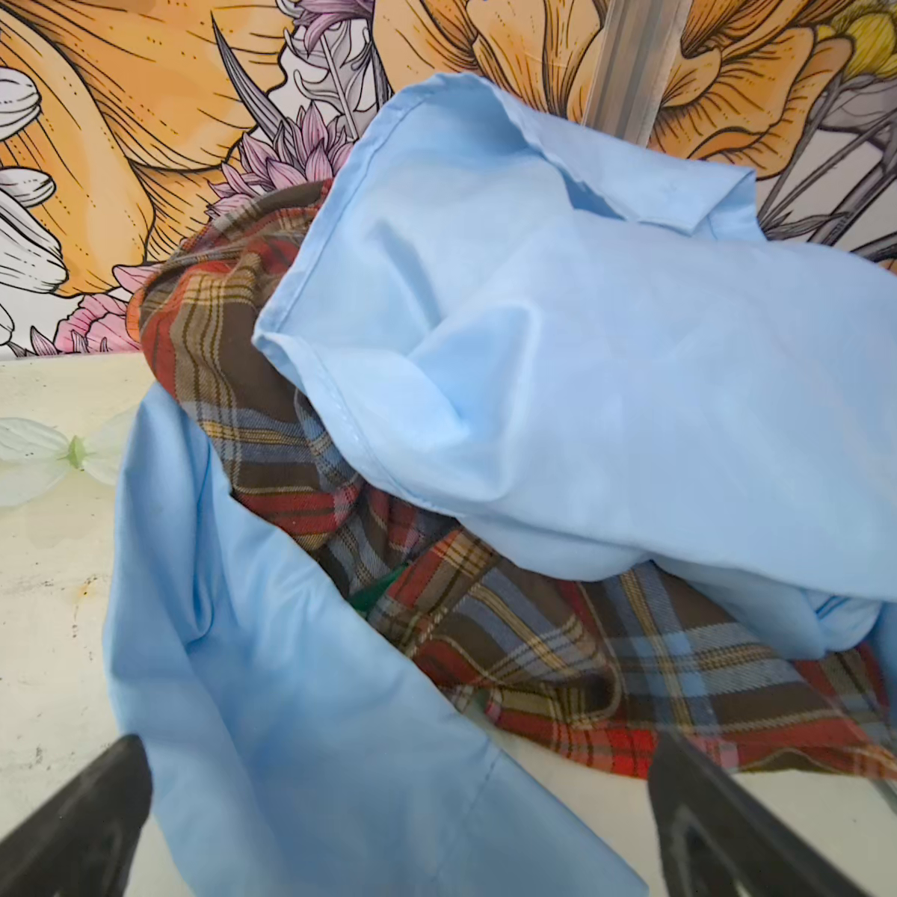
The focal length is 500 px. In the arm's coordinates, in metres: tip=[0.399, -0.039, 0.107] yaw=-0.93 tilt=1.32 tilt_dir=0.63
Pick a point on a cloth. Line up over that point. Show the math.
Cloth: pixel (330, 786)
Where the gripper would land: (379, 879)
Offset right in the image ≈ -0.017 m
Offset up in the image ≈ 0.024 m
Image right, in the arm's axes = (cos(yaw), sin(yaw)) = (cos(-0.93), sin(-0.93)) = (0.598, -0.802)
Image up, in the arm's axes = (-sin(yaw), cos(yaw)) = (0.802, 0.598)
Move = offset right × image right + offset up × image up = -0.017 × (0.598, -0.802) + 0.024 × (0.802, 0.598) = (0.009, 0.028) m
New position = tip + move = (0.399, -0.039) + (0.009, 0.028) = (0.408, -0.011) m
Distance to move = √(0.009² + 0.028²) = 0.029 m
Already lined up (within 0.02 m)? 0.029 ≥ 0.02, so no
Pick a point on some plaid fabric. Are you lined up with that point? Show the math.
Plaid fabric: pixel (589, 664)
Where the gripper would land: (379, 879)
Offset right in the image ≈ 0.071 m
Offset up in the image ≈ 0.052 m
Image right, in the arm's axes = (cos(yaw), sin(yaw)) = (cos(-0.93), sin(-0.93)) = (0.598, -0.802)
Image up, in the arm's axes = (-sin(yaw), cos(yaw)) = (0.802, 0.598)
Move = offset right × image right + offset up × image up = 0.071 × (0.598, -0.802) + 0.052 × (0.802, 0.598) = (0.084, -0.026) m
New position = tip + move = (0.399, -0.039) + (0.084, -0.026) = (0.483, -0.065) m
Distance to move = √(0.084² + (-0.026)²) = 0.088 m
Lined up (within 0.02 m)? 0.088 ≥ 0.02, so no
